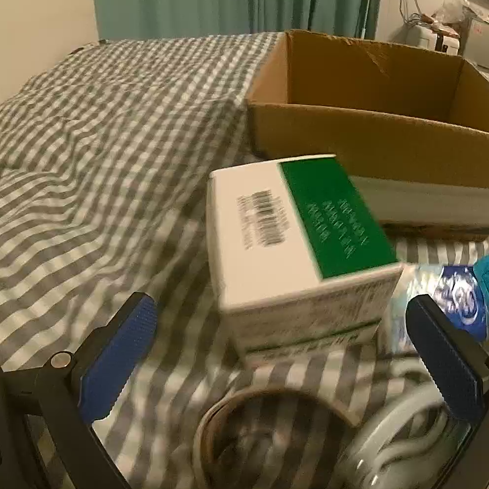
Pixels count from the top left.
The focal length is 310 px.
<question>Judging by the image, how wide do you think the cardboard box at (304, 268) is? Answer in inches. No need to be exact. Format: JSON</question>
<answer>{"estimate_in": 3}</answer>
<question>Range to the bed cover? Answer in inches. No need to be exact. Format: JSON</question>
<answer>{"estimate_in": 10}</answer>
